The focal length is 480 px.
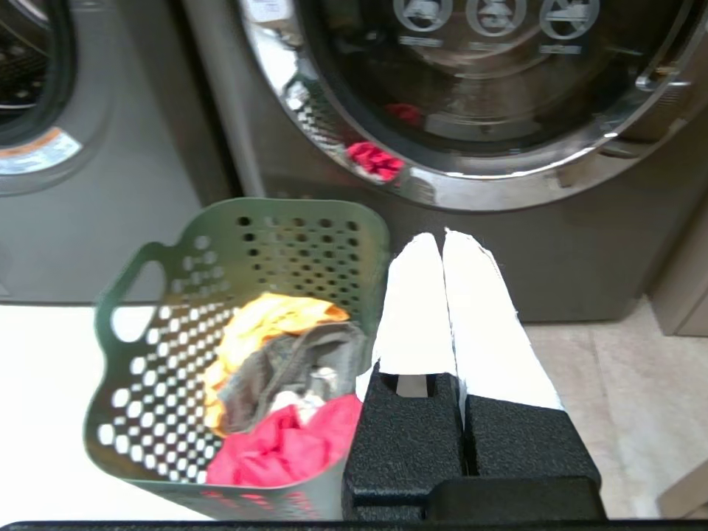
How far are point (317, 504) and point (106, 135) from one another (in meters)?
0.551

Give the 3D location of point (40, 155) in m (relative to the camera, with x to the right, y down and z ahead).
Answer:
(-0.457, -0.161, 0.736)

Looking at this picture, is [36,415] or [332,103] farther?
[36,415]

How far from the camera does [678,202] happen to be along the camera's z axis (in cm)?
61.7

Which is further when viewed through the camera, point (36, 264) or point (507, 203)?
point (36, 264)

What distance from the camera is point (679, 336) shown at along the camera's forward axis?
2.688 feet

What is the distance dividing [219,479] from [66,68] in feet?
1.848

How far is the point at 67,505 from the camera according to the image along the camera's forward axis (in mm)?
716

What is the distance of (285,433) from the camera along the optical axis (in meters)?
0.635

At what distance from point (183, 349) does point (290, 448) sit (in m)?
0.193

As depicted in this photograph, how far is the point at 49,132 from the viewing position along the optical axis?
713mm

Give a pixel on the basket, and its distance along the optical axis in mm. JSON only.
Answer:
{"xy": [149, 355], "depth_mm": 580}

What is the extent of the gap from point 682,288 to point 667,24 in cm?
50.4

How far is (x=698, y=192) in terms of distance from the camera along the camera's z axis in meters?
0.608

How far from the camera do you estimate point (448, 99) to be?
0.544m

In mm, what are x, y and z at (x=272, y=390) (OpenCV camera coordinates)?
(-116, 180, 698)

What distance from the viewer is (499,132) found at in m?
0.564
